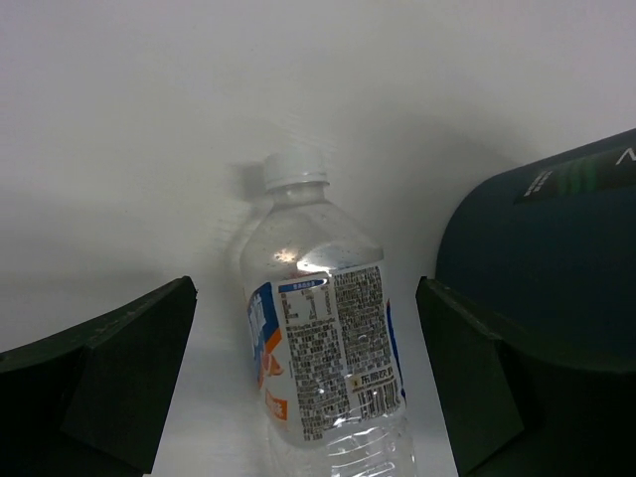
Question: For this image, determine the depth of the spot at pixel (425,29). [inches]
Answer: 10.2 in.

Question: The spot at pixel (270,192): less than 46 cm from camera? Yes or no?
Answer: Yes.

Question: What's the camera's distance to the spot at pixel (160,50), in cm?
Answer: 20.5 cm.

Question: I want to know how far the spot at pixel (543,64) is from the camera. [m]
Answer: 0.293 m.

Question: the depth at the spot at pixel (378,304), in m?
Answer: 0.173 m.

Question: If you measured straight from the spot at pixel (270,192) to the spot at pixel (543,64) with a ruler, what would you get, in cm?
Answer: 24.6 cm.

